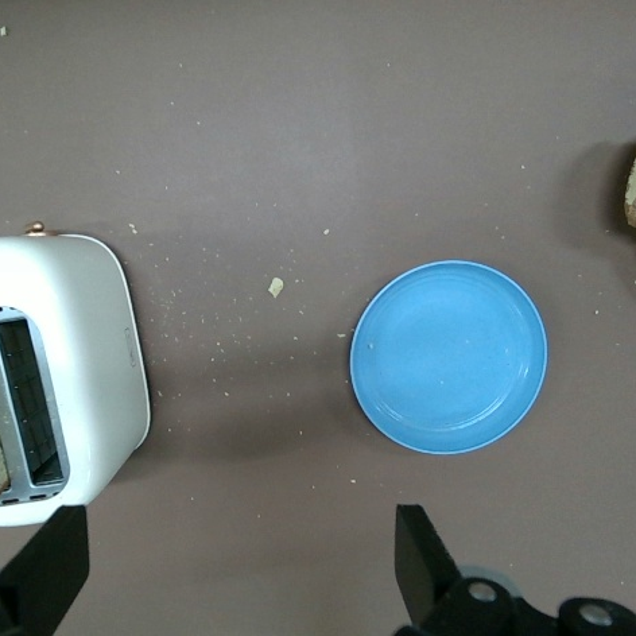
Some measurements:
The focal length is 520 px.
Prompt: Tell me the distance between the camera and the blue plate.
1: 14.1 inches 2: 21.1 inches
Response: 2

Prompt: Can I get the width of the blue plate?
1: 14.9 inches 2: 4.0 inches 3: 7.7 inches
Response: 3

